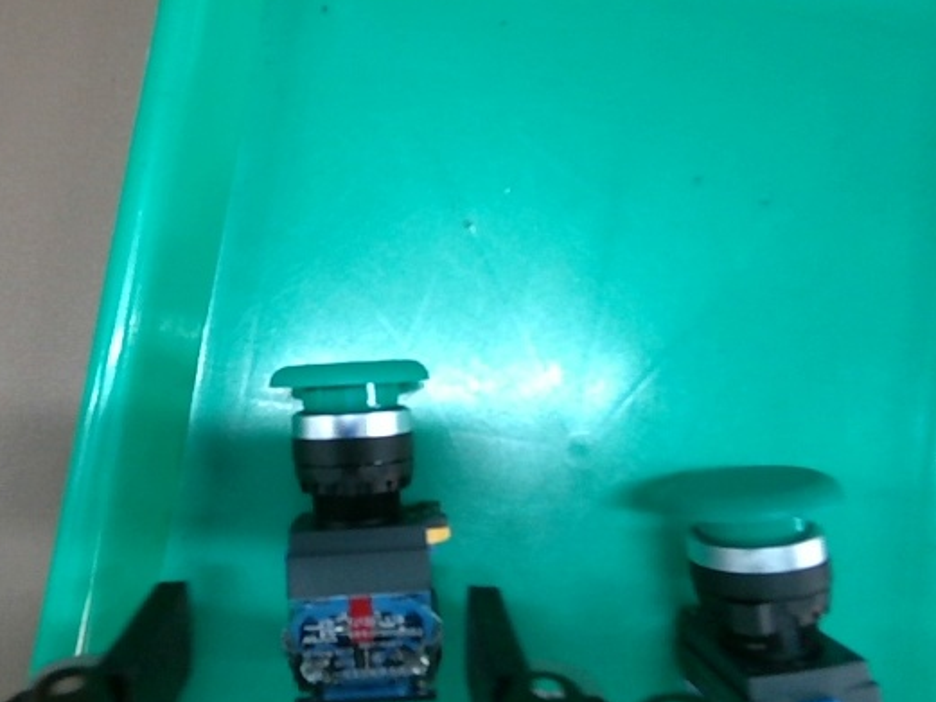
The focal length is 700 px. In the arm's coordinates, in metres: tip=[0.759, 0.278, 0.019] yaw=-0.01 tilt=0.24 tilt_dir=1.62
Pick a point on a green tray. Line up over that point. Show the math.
Green tray: at (618, 180)
Where the gripper would land: (332, 620)
Error right in the picture ≈ 0.081 m
Error up in the picture ≈ 0.114 m
Picture right, in the arm's axes = (cos(yaw), sin(yaw)) = (cos(-0.01), sin(-0.01)) = (1.000, -0.010)
Picture up, in the arm's axes = (-sin(yaw), cos(yaw)) = (0.010, 1.000)
Move = error right × picture right + error up × picture up = 0.081 × (1.000, -0.010) + 0.114 × (0.010, 1.000) = (0.082, 0.113) m
Target = tip + move = (0.759, 0.278) + (0.082, 0.113) = (0.841, 0.391) m
Length of the move = √(0.082² + 0.113²) = 0.140 m
Lined up before the move (within 0.02 m)? 0.140 ≥ 0.02, so no
